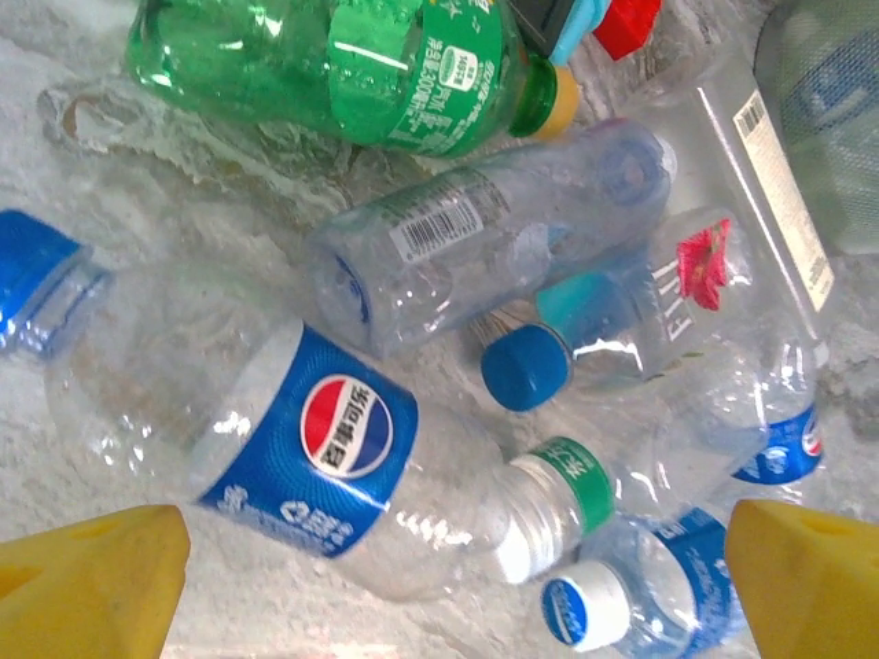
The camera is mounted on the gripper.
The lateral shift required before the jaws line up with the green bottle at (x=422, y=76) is 10 millimeters to the left.
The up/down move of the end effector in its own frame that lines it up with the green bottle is 71 millimeters up.
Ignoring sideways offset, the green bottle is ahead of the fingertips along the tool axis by 106 millimeters.
